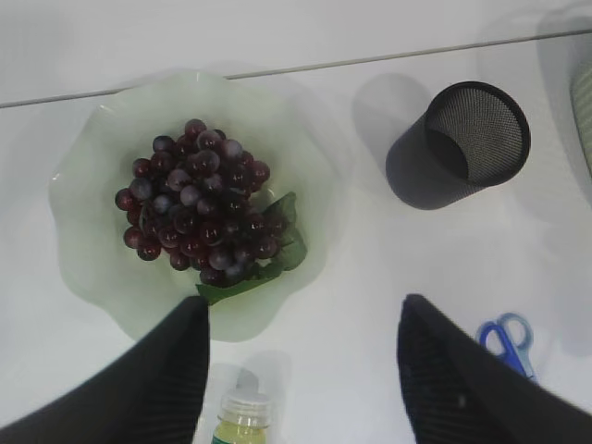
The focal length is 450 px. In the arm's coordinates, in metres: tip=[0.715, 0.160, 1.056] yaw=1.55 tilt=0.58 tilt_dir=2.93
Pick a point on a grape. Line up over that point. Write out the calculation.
Grape: pixel (163, 142)
Where the gripper would land: (261, 308)
Gap right in the image ≈ -0.085 m
Gap up in the image ≈ 0.132 m
Image right, in the arm's axes = (cos(yaw), sin(yaw)) = (cos(1.55), sin(1.55)) = (0.021, 1.000)
Image up, in the arm's axes = (-sin(yaw), cos(yaw)) = (-1.000, 0.021)
Move = gap right × image right + gap up × image up = -0.085 × (0.021, 1.000) + 0.132 × (-1.000, 0.021) = (-0.134, -0.082) m
Target = tip + move = (0.715, 0.160) + (-0.134, -0.082) = (0.581, 0.078) m
Distance to move = √((-0.134)² + (-0.082)²) = 0.157 m
Lined up before the move (within 0.02 m)? 0.157 ≥ 0.02, so no
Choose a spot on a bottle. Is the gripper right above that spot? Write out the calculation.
Bottle: pixel (245, 411)
Where the gripper would land: (261, 308)
Gap right in the image ≈ -0.009 m
Gap up in the image ≈ -0.074 m
Image right, in the arm's axes = (cos(yaw), sin(yaw)) = (cos(1.55), sin(1.55)) = (0.021, 1.000)
Image up, in the arm's axes = (-sin(yaw), cos(yaw)) = (-1.000, 0.021)
Move = gap right × image right + gap up × image up = -0.009 × (0.021, 1.000) + (-0.074) × (-1.000, 0.021) = (0.074, -0.011) m
Target = tip + move = (0.715, 0.160) + (0.074, -0.011) = (0.789, 0.149) m
Distance to move = √(0.074² + (-0.011)²) = 0.075 m
Lined up (within 0.02 m)? 0.075 ≥ 0.02, so no
